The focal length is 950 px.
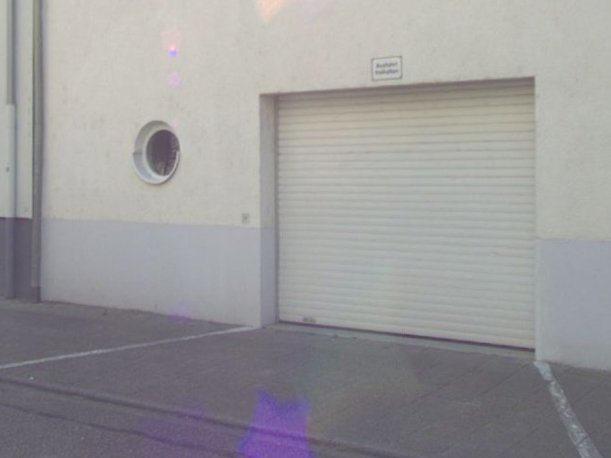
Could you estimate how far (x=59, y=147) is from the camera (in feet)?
35.6

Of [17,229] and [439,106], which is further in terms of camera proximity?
[17,229]

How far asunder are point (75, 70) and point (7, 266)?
2.51 meters

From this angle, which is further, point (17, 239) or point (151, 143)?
point (17, 239)

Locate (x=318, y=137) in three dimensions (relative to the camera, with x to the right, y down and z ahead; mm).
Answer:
(116, -885, 9478)

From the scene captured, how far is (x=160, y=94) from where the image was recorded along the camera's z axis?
10.1 m

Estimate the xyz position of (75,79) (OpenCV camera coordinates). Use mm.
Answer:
(-2672, -1682, 10701)

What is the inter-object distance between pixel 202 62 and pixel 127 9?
4.00 feet

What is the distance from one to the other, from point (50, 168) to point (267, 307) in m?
3.28

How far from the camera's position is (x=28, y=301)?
10.9 meters

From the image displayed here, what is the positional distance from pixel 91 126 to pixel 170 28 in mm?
1534

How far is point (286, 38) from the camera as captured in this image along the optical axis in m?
9.22

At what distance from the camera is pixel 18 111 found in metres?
11.2

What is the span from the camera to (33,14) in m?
11.0

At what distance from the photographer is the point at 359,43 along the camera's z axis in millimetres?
8824

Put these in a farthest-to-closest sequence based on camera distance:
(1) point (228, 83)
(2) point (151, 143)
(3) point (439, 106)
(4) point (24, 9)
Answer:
(4) point (24, 9)
(2) point (151, 143)
(1) point (228, 83)
(3) point (439, 106)

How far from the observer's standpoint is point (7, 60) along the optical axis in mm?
11280

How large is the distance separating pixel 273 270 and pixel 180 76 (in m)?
2.22

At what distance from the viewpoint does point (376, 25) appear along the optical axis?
876 centimetres

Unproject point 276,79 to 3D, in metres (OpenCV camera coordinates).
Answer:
(-0.29, -1.43, 9.30)

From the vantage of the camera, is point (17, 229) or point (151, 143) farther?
point (17, 229)

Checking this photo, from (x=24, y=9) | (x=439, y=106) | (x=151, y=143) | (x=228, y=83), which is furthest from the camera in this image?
(x=24, y=9)

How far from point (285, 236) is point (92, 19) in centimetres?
336
